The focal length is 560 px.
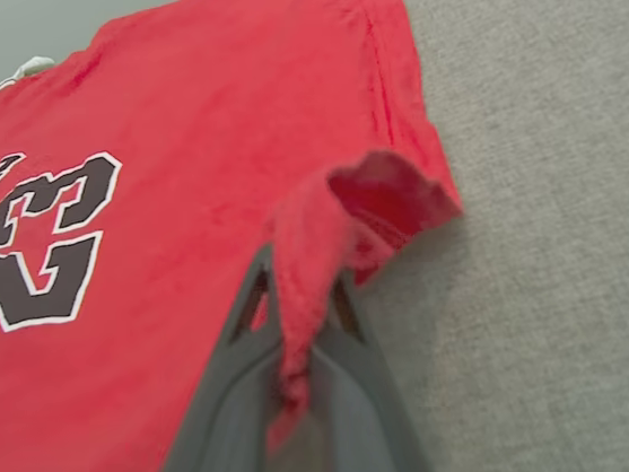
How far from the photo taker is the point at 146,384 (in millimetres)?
165

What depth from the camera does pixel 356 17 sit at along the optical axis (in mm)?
232

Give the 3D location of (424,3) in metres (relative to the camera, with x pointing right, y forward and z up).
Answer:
(0.046, 0.231, 0.097)

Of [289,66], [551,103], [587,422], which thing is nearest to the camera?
[587,422]

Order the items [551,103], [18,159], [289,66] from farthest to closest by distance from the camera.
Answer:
1. [18,159]
2. [289,66]
3. [551,103]

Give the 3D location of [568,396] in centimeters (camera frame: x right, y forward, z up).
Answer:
(5.8, 12.7, -3.7)

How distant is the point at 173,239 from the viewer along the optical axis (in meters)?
0.197

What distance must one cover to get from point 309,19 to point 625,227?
157 mm

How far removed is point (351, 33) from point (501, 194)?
0.334 ft

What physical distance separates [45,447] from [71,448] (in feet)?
0.038

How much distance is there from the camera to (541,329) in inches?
5.39

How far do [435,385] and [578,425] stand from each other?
33 mm

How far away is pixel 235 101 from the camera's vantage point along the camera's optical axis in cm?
22.9

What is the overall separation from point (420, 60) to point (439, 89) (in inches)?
0.80

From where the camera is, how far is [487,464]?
0.412 feet

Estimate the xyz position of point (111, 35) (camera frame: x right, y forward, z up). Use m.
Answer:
(-0.123, 0.327, 0.121)

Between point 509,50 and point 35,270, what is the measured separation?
0.651 feet

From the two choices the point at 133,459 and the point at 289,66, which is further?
the point at 289,66

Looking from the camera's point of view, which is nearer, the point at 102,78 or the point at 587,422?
the point at 587,422

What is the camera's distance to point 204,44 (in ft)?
0.910

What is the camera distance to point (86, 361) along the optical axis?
0.180 m

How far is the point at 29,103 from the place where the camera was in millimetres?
337

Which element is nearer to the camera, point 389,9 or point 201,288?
point 201,288
